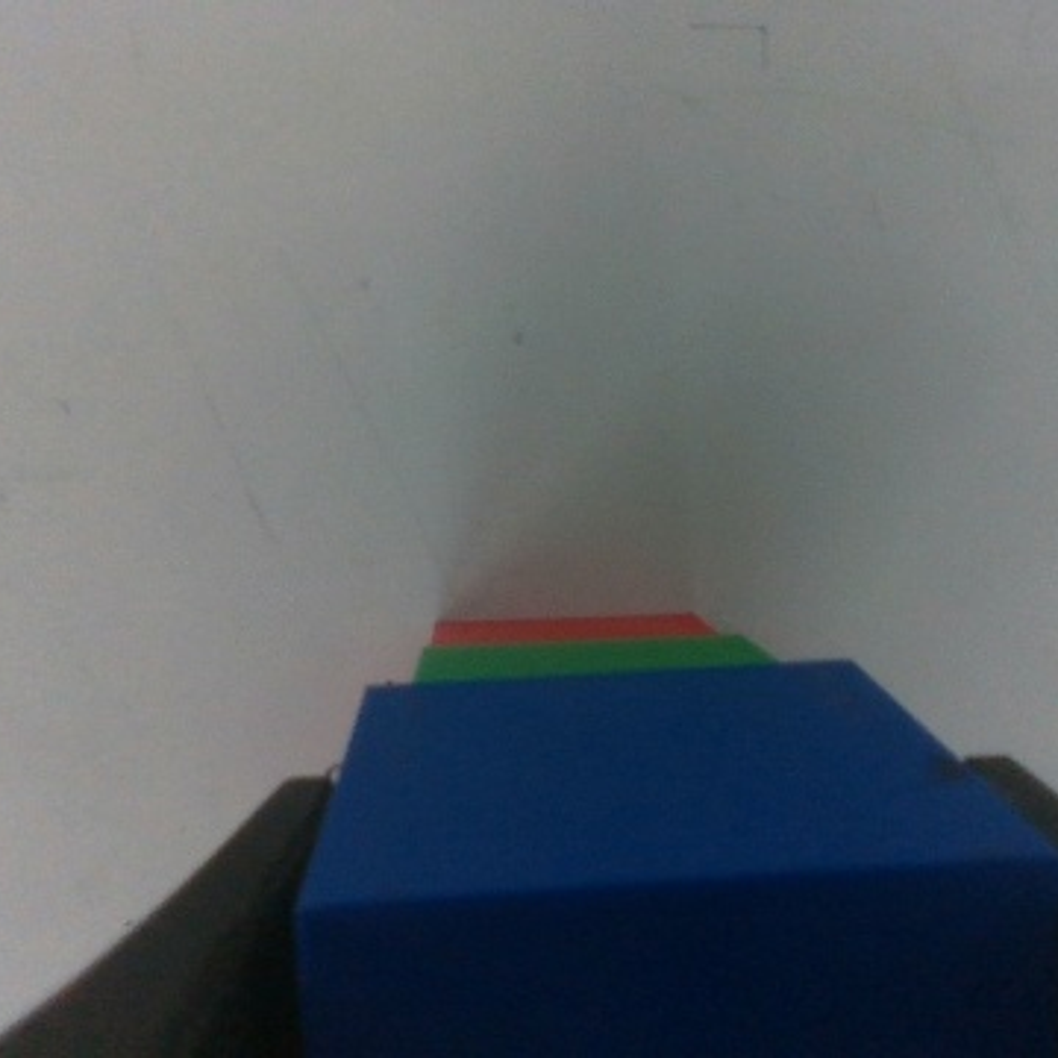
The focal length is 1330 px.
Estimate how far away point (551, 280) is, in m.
0.250
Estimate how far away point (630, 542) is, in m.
0.254
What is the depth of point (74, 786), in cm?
24.6
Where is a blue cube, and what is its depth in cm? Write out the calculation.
Location: (659, 862)
Opposite edges: (312, 860), (1056, 857)
Apparent size = sqrt((1056 - 312)^2 + (860 - 857)^2) = 744 px
True size ≈ 5.6 cm
Distance from the camera = focal length * true size / apparent size = 1330 * 5.6 / 744 = 10.0 cm
